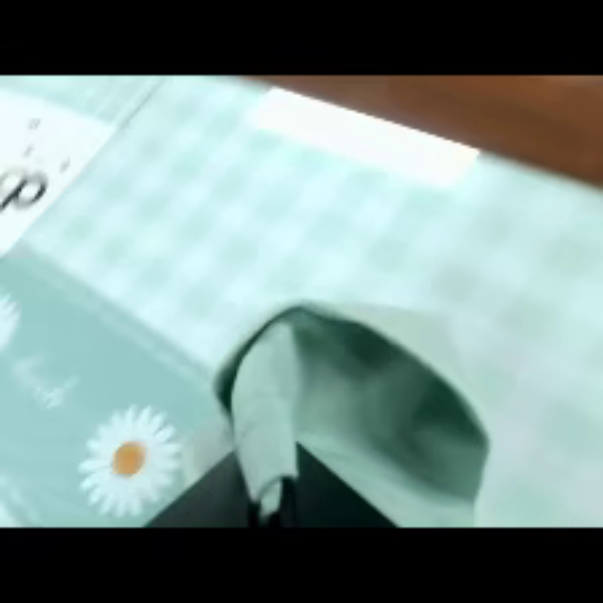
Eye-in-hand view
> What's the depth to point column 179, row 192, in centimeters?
78.6 cm
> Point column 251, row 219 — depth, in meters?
0.731 m
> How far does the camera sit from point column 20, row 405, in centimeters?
71.2 cm
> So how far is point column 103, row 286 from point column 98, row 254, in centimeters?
5.5 cm
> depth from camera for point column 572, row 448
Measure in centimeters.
50.5 cm
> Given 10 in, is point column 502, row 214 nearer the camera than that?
no
